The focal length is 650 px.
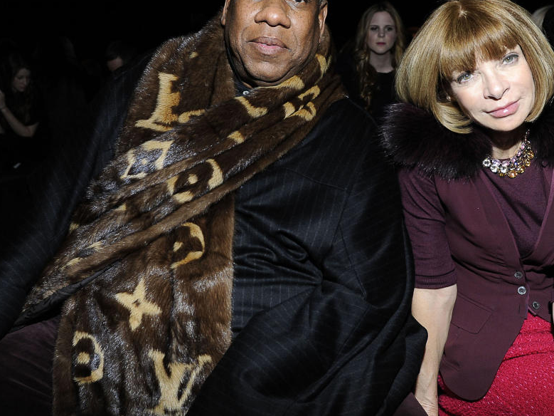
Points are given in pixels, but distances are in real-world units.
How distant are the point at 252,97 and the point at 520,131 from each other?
2.72 ft

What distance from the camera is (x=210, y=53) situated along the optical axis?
6.75 feet

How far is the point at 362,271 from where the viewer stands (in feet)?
5.67

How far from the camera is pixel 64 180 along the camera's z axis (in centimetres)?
199

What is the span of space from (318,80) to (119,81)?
2.09 ft

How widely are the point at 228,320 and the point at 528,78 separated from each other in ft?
3.54

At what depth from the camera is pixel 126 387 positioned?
1732 millimetres

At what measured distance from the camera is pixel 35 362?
6.20ft

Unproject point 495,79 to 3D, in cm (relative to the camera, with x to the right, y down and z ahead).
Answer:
(61, -36, 178)

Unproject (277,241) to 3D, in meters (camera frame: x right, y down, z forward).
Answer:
(0.00, 0.10, 1.83)

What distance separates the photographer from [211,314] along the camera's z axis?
1.75 m

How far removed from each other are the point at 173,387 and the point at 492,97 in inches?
46.2

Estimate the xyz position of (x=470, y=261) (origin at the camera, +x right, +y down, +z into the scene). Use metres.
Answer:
(0.60, 0.17, 1.97)

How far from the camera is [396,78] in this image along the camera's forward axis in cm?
202

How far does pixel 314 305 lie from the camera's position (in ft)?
5.70

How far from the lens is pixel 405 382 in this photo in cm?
174

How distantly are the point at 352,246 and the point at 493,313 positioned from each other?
1.72 ft

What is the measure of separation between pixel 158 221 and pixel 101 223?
6.9 inches
